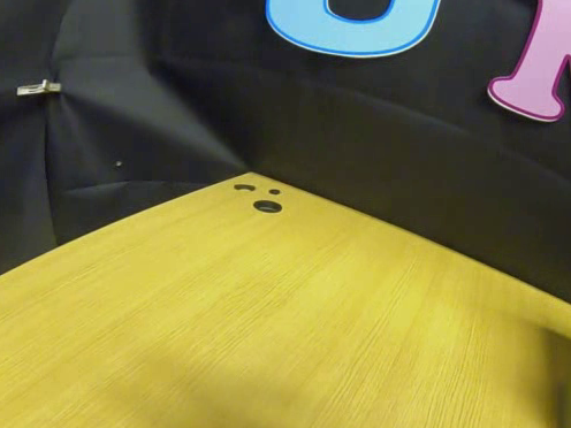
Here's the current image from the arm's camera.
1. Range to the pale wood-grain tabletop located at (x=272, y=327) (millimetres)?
398 mm
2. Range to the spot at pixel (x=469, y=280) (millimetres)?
577 mm
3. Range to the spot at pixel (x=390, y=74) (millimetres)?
539 mm
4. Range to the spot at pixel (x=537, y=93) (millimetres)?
430 mm
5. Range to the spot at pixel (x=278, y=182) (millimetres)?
815 mm
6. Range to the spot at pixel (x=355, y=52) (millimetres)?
544 mm
